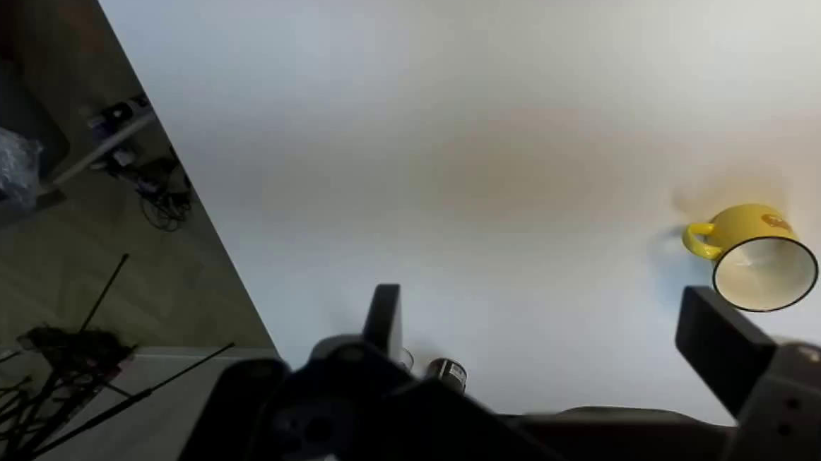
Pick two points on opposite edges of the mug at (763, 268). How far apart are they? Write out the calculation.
Physical size ≈ 11.7 cm
Opposite edges: (723, 211), (788, 305)
Apparent size = √((788 - 723)² + (305 - 211)²) = 114 px
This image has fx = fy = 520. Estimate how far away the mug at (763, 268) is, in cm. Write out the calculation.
Depth = focal length · physical size / apparent size = 520 · 11.7 / 114 = 53.4 cm
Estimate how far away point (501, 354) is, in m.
0.80
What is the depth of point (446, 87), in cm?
58.3
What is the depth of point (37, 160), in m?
1.07
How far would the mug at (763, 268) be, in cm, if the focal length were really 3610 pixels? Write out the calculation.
Depth = focal length · physical size / apparent size = 3610 · 11.7 / 114 = 370.5 cm
